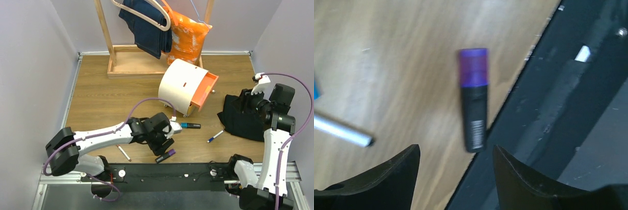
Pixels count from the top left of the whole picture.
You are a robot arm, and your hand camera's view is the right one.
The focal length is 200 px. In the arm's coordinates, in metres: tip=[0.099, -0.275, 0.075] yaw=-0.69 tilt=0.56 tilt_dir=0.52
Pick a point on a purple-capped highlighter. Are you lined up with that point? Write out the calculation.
Purple-capped highlighter: at (473, 106)
Where the gripper would land: (444, 121)
Error right in the picture ≈ 0.027 m
Error up in the picture ≈ 0.018 m
Picture right, in the arm's axes = (cos(yaw), sin(yaw)) = (cos(-0.69), sin(-0.69)) = (0.771, -0.637)
Picture up, in the arm's axes = (-sin(yaw), cos(yaw)) = (0.637, 0.771)
Move = error right × picture right + error up × picture up = 0.027 × (0.771, -0.637) + 0.018 × (0.637, 0.771) = (0.032, -0.003) m
Target = tip + move = (0.099, -0.275) + (0.032, -0.003) = (0.131, -0.278) m
Length of the move = √(0.032² + (-0.003)²) = 0.032 m
Lined up (within 0.02 m)? 0.032 ≥ 0.02, so no
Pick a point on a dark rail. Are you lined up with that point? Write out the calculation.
Dark rail: at (545, 116)
Where the gripper would land: (444, 121)
Error right in the picture ≈ 0.117 m
Error up in the picture ≈ -0.003 m
Picture right, in the arm's axes = (cos(yaw), sin(yaw)) = (cos(-0.69), sin(-0.69)) = (0.771, -0.637)
Picture up, in the arm's axes = (-sin(yaw), cos(yaw)) = (0.637, 0.771)
Move = error right × picture right + error up × picture up = 0.117 × (0.771, -0.637) + (-0.003) × (0.637, 0.771) = (0.088, -0.077) m
Target = tip + move = (0.099, -0.275) + (0.088, -0.077) = (0.187, -0.352) m
Length of the move = √(0.088² + (-0.077)²) = 0.117 m
Lined up (within 0.02 m)? 0.117 ≥ 0.02, so no
